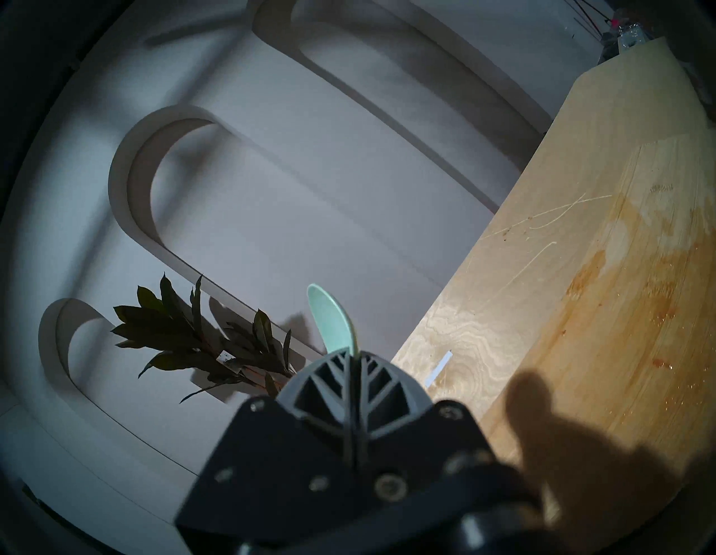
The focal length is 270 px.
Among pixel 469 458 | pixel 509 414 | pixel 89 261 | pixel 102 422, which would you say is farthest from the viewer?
pixel 102 422

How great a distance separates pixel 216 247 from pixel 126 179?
0.712m

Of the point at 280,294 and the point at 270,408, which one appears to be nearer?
the point at 270,408

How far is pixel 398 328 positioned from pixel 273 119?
140.6 cm

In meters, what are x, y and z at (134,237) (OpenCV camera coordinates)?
(-1.234, -0.223, 1.347)

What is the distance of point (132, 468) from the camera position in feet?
4.672

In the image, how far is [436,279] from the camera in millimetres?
1566

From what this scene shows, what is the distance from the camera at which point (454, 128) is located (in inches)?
64.77

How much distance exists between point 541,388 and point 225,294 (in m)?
1.645

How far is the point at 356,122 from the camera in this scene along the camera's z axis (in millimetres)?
1397

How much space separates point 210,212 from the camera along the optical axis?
153.5 cm

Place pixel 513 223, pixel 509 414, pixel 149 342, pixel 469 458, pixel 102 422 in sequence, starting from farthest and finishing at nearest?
pixel 102 422, pixel 149 342, pixel 513 223, pixel 509 414, pixel 469 458

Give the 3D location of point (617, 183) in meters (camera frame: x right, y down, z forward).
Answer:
(0.224, -0.081, 0.195)

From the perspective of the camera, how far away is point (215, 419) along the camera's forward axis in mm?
1639

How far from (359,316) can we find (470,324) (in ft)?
4.708

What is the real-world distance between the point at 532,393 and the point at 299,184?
161.3 centimetres

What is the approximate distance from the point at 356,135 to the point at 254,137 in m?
0.534

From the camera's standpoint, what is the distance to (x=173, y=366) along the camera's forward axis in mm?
1163

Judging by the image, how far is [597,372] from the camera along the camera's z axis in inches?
4.95

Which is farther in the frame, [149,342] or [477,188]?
[477,188]

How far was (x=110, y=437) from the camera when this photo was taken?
141.8 cm

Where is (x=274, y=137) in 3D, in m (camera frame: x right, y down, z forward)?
(-0.433, -0.728, 1.357)

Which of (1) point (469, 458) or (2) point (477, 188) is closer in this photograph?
(1) point (469, 458)
